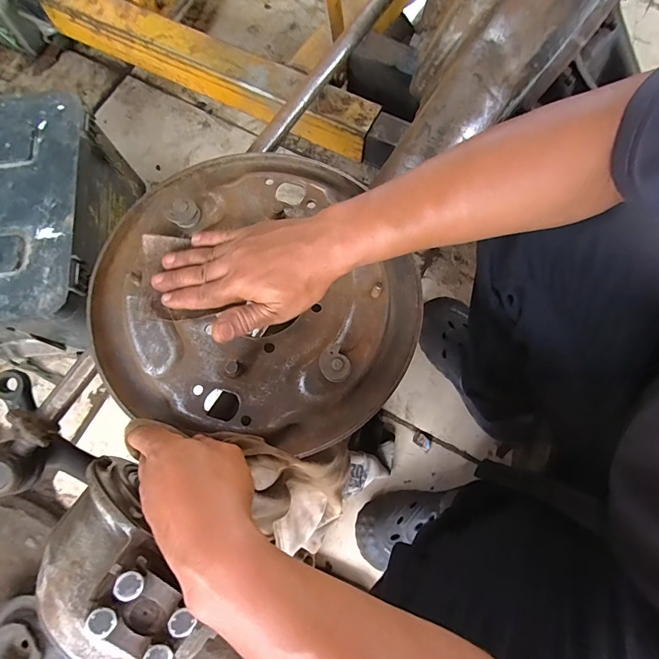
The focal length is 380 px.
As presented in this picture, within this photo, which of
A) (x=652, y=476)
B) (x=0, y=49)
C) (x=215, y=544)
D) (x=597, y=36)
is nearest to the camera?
(x=215, y=544)

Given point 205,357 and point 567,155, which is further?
point 205,357

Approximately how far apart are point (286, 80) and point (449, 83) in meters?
0.36

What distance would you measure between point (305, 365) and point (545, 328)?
23.2cm

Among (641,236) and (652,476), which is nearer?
(652,476)

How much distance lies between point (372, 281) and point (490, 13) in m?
0.30

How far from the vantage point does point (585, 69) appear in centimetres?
41.8

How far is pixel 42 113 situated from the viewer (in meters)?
0.58

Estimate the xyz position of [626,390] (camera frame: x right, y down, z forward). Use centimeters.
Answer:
(26.8, 5.5, 34.6)

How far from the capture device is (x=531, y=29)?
384 millimetres

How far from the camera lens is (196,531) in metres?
0.22

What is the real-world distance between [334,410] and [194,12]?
40.32 inches

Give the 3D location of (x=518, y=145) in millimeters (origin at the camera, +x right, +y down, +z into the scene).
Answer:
(129, -126, 262)

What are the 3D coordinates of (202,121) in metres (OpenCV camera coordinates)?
(-0.274, -0.451, 0.832)

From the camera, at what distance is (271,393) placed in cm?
33.7

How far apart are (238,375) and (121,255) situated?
0.572 feet

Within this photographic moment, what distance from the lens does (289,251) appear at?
1.018 ft

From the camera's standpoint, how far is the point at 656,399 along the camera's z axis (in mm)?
263

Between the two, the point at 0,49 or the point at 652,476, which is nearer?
the point at 652,476

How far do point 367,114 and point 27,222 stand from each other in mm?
548

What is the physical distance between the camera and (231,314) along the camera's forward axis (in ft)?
1.01

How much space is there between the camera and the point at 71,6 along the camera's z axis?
684 mm

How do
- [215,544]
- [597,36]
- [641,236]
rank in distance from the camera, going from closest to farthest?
[215,544], [641,236], [597,36]
